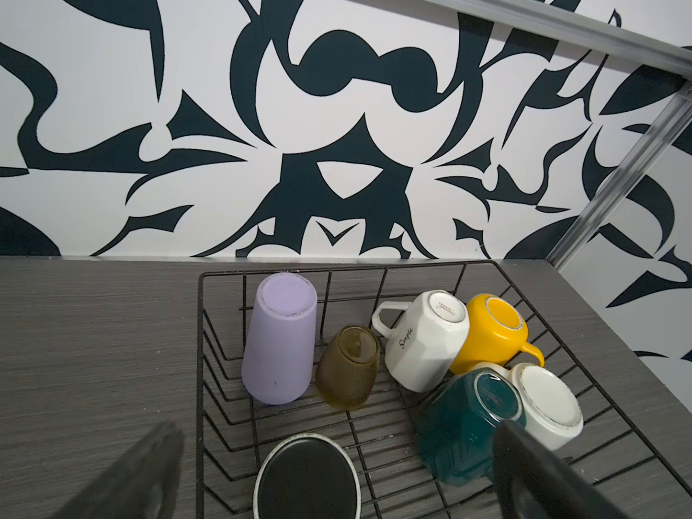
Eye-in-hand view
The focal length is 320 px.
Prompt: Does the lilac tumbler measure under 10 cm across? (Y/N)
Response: Y

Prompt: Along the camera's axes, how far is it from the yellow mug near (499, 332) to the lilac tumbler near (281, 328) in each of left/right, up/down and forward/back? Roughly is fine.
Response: left: 25 cm / up: 2 cm / back: 9 cm

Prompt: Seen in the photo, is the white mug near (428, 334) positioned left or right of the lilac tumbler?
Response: right

